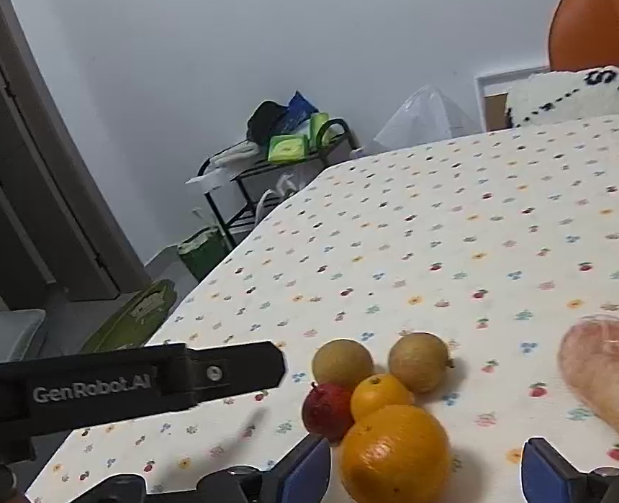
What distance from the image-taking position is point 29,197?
2819 mm

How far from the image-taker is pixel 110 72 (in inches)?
92.21

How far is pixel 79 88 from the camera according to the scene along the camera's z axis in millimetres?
2471

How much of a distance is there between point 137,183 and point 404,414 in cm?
268.7

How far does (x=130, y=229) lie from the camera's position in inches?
108.74

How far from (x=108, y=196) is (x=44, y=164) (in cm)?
42.1

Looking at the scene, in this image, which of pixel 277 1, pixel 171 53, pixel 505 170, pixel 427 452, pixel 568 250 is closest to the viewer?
pixel 427 452

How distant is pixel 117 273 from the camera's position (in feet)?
9.210

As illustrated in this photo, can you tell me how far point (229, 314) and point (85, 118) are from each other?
2520 mm

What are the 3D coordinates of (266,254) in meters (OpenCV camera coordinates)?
(-0.035, 0.002, 0.433)

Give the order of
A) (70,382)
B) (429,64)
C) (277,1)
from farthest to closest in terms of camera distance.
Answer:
1. (277,1)
2. (429,64)
3. (70,382)

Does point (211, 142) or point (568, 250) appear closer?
point (568, 250)

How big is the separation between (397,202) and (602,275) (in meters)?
0.199

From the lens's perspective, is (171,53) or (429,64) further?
(171,53)

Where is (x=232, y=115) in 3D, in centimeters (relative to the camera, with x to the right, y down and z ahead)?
(-32.8, -55.8, 216.4)

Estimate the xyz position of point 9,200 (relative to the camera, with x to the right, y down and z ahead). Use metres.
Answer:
(-1.891, -0.365, 2.984)

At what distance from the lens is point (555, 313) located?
22.5cm

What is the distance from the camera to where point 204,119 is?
224.1 centimetres

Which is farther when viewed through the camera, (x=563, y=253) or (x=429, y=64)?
(x=429, y=64)

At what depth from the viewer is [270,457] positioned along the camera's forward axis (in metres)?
0.228

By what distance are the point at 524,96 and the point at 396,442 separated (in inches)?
28.26

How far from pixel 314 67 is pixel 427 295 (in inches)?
68.11

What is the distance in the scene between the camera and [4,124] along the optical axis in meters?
2.584
